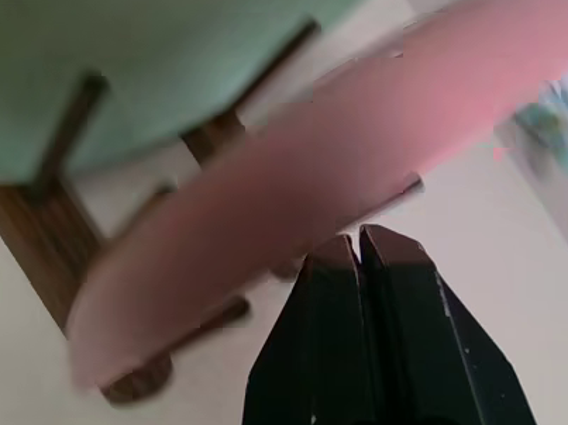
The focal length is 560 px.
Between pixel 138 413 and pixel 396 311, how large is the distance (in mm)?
181

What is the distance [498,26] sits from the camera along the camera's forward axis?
89mm

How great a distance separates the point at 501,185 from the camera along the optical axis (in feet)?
1.412

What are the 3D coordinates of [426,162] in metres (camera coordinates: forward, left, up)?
(0.083, -0.021, 0.007)

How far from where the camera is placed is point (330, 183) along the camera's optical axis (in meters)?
0.085

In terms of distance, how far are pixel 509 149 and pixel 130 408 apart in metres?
0.372

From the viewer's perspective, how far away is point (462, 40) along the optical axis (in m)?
0.089

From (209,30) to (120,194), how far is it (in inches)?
3.40

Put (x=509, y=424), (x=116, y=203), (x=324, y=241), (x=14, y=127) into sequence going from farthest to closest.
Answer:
(x=116, y=203), (x=14, y=127), (x=324, y=241), (x=509, y=424)

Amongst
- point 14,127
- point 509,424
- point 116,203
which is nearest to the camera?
point 509,424

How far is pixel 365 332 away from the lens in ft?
0.229

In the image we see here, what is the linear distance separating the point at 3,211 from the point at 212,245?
0.159m

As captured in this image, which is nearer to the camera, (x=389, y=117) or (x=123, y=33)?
(x=389, y=117)

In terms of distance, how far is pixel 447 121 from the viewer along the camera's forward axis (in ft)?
0.276

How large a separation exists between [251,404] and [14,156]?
160 mm

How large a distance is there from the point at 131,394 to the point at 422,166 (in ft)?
0.570

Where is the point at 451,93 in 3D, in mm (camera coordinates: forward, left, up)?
(85, -26, 18)

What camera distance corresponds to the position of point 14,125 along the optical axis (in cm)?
18.3

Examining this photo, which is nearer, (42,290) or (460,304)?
(460,304)

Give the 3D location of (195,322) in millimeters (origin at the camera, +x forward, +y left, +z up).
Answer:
(93, 15, -18)

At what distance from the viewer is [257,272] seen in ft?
0.283

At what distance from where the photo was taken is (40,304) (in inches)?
8.72

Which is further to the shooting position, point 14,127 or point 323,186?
point 14,127
